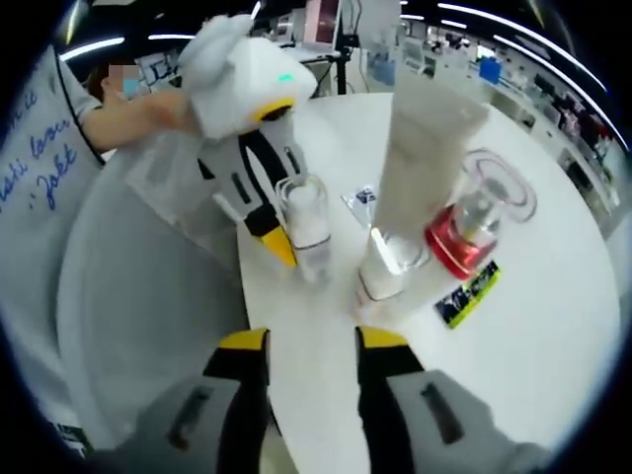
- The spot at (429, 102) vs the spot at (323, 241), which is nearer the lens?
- the spot at (429, 102)
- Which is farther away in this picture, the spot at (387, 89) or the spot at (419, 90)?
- the spot at (387, 89)
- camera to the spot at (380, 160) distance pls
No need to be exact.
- 12 in
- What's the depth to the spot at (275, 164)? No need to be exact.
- 7 in
